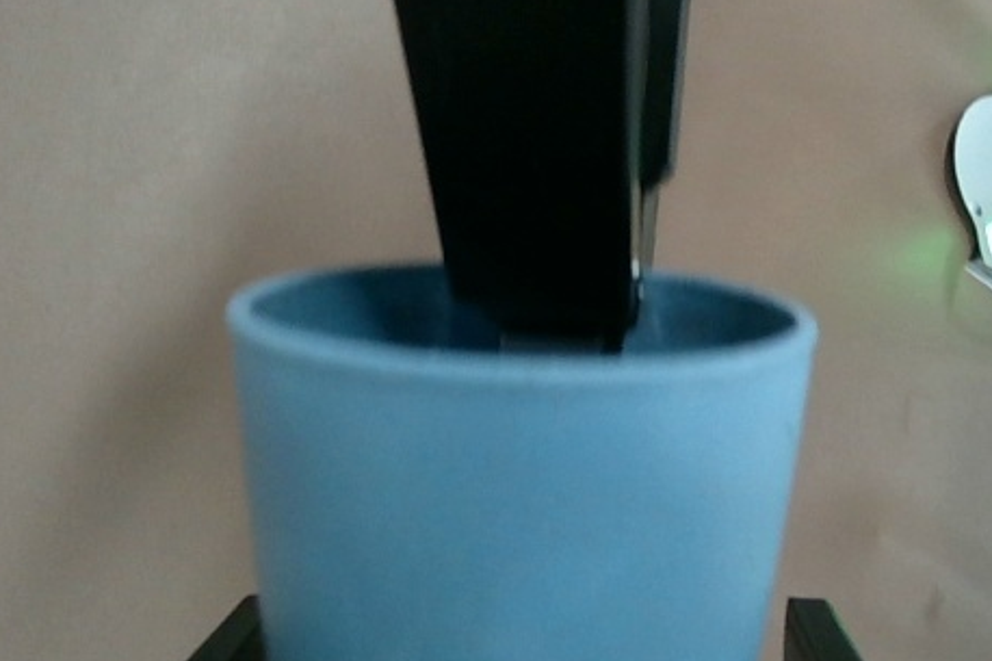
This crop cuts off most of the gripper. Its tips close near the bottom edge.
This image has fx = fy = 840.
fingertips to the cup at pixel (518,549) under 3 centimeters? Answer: No.
